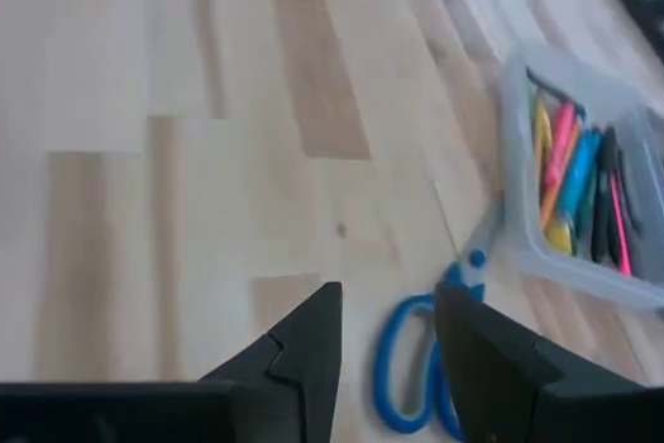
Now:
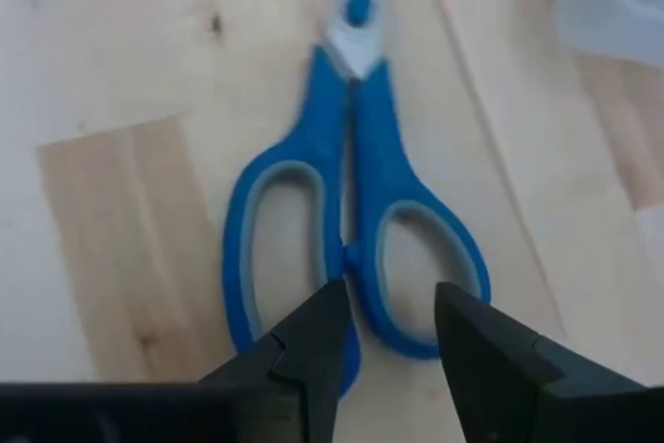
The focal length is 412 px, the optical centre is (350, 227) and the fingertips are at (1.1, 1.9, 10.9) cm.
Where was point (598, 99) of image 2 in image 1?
[531, 297]
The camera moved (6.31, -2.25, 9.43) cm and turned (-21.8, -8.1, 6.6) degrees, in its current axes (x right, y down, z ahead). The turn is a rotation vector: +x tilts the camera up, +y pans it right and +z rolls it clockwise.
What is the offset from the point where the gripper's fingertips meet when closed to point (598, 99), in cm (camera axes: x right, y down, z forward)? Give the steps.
In image 1: (531, 297)
Lens distortion: small, but the point shifts too little to triangulate reliably
Depth by eye ≈ 14.0 cm
Right of the camera ≈ 8.6 cm
Down from the camera ≈ -4.4 cm
From the fingertips = (right, down, depth) − fingertips = (8.6, -4.4, 14.0) − (1.1, 1.9, 10.9) = (7.5, -6.3, 3.1) cm
Between the fingers? no
